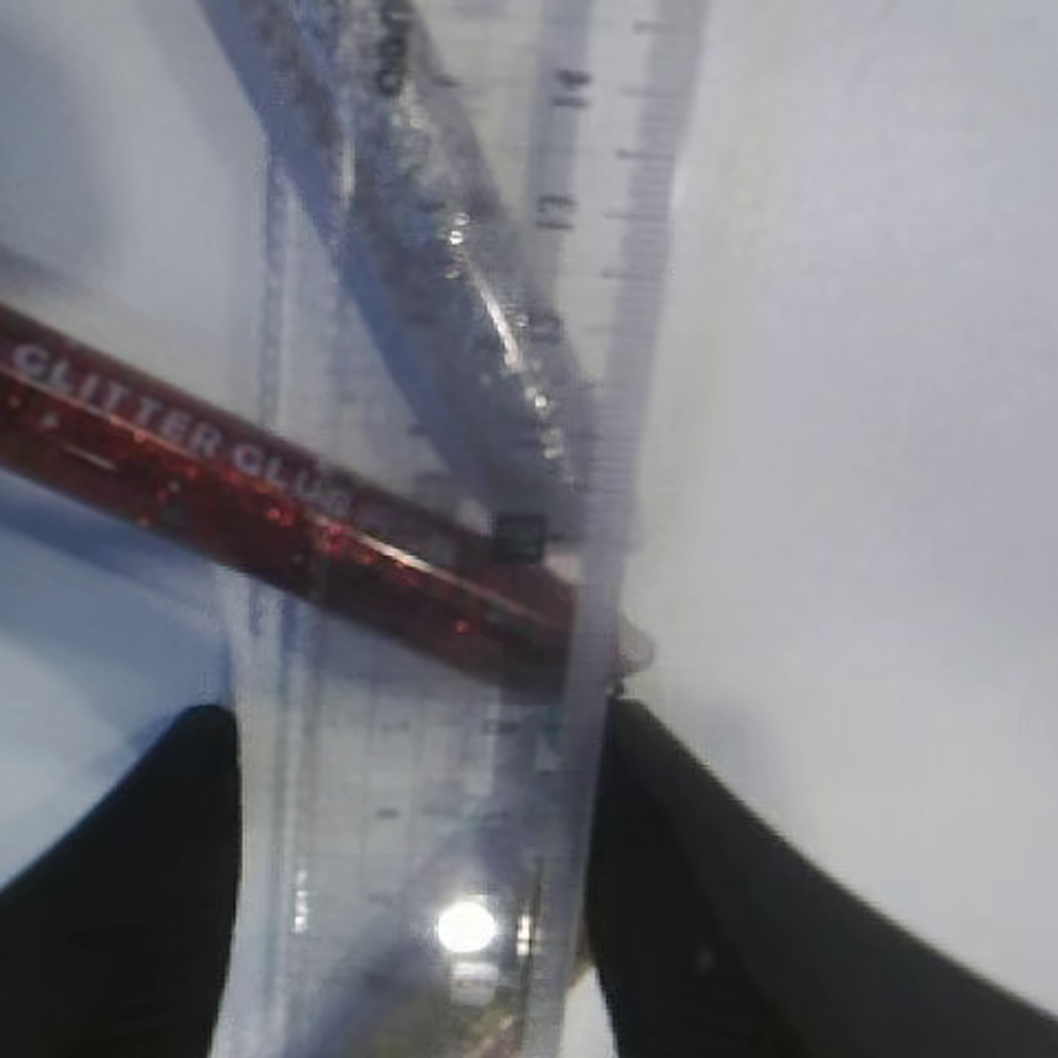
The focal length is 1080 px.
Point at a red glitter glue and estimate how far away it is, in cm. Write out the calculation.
Pixel: (128, 430)
Edges: (87, 504), (148, 374)
Apparent span = √((148 − 87)² + (504 − 374)²) = 144 px
Actual span ≈ 1.4 cm
Depth = focal length × actual span / apparent span = 1080 × 1.4 / 144 = 10.5 cm
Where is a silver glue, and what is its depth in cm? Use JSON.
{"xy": [417, 245], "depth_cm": 9.8}
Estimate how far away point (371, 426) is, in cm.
10.6
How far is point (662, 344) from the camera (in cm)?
11.1
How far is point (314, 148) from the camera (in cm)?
10.0
